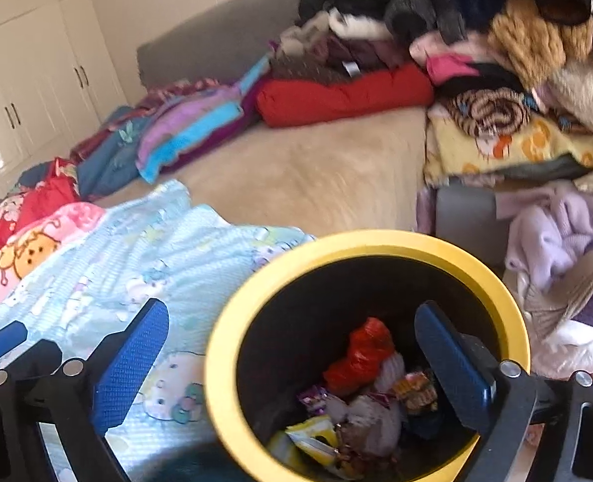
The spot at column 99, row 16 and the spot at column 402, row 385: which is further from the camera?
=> spot at column 99, row 16
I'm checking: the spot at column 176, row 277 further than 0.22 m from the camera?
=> yes
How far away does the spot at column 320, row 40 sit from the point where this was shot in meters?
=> 0.775
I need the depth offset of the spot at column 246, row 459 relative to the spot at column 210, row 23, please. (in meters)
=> -1.268
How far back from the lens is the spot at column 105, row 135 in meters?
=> 1.203
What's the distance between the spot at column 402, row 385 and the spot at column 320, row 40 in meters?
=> 0.900
